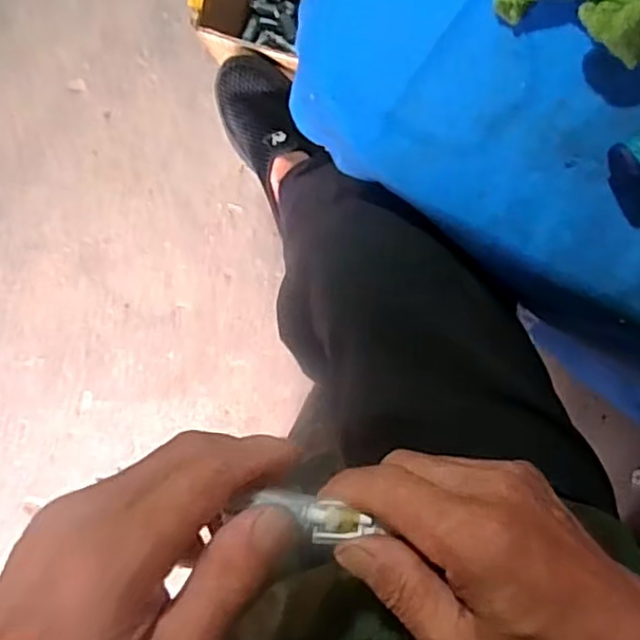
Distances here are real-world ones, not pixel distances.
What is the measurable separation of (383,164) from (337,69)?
2.21 inches

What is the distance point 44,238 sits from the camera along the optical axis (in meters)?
1.043

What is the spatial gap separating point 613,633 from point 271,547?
13.7 centimetres

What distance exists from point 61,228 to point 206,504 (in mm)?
869

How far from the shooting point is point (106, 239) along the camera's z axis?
1032 mm

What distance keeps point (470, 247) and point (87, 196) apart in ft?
2.698

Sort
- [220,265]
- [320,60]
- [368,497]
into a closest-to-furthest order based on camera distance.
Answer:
[368,497]
[320,60]
[220,265]

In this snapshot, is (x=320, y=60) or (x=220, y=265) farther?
(x=220, y=265)

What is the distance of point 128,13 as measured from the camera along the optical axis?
103.6 cm

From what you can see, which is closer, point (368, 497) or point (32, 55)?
point (368, 497)

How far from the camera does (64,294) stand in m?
1.037

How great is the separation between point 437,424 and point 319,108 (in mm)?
183

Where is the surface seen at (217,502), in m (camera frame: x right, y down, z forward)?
(-0.035, 0.067, 0.260)

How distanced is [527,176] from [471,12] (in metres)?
0.093

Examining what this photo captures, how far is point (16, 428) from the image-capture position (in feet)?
3.389

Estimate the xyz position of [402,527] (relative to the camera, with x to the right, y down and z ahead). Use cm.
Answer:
(3.5, 8.1, 26.0)

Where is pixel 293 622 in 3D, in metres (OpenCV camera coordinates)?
(-0.009, 0.153, 0.351)

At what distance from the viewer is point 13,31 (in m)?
1.075

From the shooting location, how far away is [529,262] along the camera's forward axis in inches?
12.81

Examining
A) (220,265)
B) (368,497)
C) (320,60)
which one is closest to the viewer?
(368,497)

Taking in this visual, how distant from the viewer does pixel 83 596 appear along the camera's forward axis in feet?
0.792

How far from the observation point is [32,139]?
1.045 m

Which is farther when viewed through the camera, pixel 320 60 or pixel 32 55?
pixel 32 55
